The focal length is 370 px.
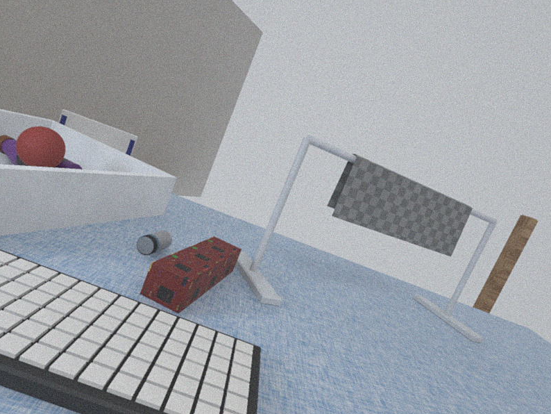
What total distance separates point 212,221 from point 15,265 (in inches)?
18.86

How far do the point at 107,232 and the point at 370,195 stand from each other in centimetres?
39.4

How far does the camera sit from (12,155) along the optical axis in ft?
1.961

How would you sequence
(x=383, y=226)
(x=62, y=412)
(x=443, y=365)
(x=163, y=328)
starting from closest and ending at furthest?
(x=62, y=412) → (x=163, y=328) → (x=443, y=365) → (x=383, y=226)

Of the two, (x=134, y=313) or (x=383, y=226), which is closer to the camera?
(x=134, y=313)

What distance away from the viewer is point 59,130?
0.734 meters

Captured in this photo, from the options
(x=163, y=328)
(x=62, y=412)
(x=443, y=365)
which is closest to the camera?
(x=62, y=412)

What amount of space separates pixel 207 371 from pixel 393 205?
433 mm

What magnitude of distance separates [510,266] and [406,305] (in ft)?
2.984

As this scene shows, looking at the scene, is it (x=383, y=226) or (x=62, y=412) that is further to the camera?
(x=383, y=226)

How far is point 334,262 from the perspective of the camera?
2.860 feet

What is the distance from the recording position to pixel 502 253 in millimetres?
1456

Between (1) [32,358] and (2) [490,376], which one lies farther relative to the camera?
(2) [490,376]

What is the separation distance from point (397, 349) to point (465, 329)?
0.278m

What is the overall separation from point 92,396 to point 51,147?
428 mm

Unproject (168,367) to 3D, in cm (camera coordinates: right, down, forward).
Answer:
(-7.9, 11.8, 27.5)

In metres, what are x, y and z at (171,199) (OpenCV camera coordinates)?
(-0.231, -0.016, 0.833)

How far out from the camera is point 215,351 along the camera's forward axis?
12.49 inches

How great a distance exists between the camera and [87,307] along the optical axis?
30.7 centimetres

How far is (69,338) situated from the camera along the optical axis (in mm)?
263

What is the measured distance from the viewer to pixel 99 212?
0.527 m

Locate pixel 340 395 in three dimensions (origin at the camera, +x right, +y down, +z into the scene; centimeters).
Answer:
(6.2, 18.1, 36.0)

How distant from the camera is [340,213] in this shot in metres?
0.580
